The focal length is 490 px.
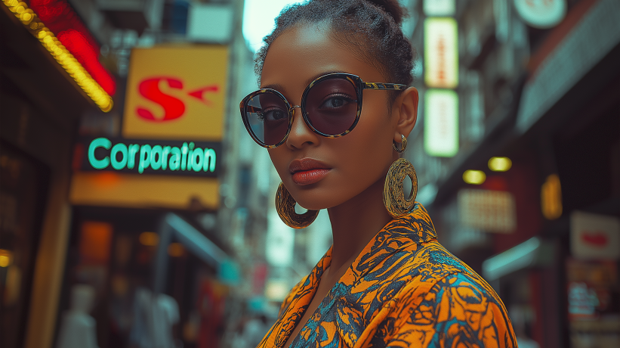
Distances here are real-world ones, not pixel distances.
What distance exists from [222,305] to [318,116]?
2223cm

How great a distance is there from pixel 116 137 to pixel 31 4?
50.6 inches

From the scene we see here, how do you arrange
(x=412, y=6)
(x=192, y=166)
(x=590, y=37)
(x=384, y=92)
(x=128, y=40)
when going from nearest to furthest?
(x=384, y=92) → (x=192, y=166) → (x=590, y=37) → (x=128, y=40) → (x=412, y=6)

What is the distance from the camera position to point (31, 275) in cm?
534

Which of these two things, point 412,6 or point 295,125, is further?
point 412,6

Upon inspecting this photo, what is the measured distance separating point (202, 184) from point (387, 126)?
3.83 metres

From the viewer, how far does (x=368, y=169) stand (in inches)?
52.2

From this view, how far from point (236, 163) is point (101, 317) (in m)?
15.7

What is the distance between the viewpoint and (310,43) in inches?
52.2

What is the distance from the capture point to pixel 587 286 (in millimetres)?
7586

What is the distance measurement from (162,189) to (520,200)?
358 inches

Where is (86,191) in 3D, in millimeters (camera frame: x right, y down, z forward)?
(-2439, 194, 5348)

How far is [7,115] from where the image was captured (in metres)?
4.50

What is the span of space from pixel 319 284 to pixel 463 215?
11.3 metres

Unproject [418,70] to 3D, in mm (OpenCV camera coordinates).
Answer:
(403, -382, 1817)

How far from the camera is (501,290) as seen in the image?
11.7 meters

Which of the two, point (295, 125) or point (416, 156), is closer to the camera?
point (295, 125)

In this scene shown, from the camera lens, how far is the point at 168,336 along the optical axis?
9.20m

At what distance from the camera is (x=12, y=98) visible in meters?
4.63

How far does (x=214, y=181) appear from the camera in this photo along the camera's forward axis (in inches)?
196

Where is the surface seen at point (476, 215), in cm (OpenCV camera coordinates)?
(410, 102, 1209)

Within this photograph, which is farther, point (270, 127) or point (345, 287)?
point (270, 127)

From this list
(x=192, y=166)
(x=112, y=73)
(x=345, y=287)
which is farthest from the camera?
(x=112, y=73)
